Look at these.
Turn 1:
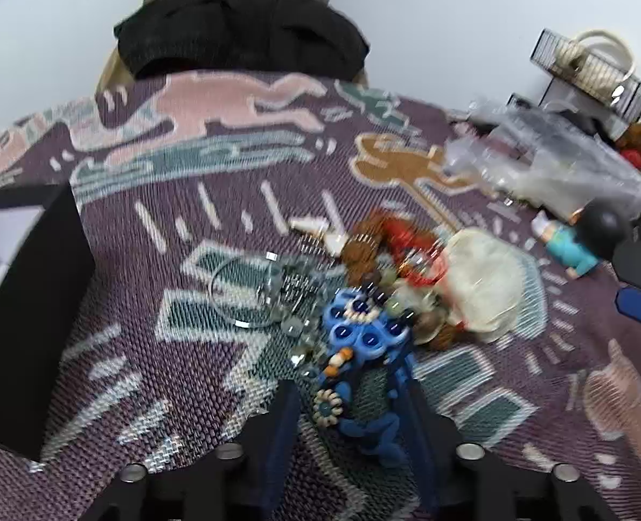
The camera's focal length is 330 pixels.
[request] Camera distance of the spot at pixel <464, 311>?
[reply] 160 millimetres
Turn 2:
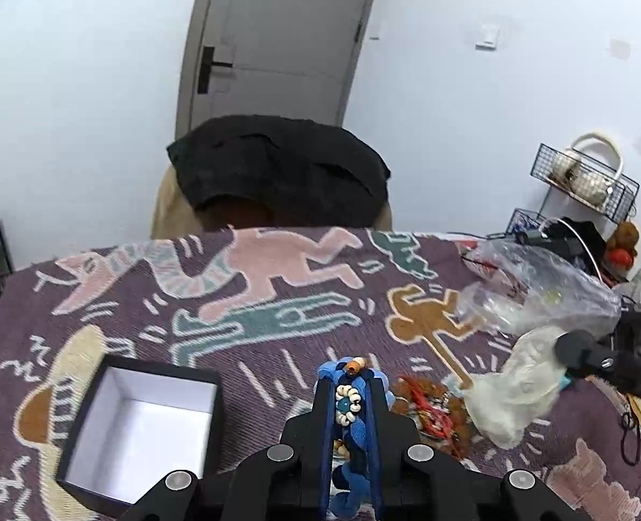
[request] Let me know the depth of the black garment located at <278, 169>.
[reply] 660 millimetres
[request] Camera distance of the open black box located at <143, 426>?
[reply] 224 millimetres
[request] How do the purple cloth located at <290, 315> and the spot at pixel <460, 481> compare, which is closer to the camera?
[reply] the spot at pixel <460, 481>
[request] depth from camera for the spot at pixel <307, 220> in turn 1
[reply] 214 millimetres
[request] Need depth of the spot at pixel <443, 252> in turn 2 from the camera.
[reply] 589 millimetres
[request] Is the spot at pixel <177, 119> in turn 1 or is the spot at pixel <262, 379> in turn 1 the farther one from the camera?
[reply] the spot at pixel <177, 119> in turn 1
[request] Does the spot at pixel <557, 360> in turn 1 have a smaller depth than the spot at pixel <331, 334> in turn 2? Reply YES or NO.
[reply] YES
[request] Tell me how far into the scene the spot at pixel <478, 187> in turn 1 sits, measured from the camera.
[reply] 326 millimetres
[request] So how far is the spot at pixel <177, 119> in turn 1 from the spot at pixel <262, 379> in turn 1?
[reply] 298 millimetres
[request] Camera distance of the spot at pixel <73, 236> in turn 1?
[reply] 132 millimetres
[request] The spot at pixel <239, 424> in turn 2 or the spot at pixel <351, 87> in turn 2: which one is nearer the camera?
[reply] the spot at pixel <239, 424> in turn 2
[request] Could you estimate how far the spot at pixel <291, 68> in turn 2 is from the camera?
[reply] 1458 millimetres
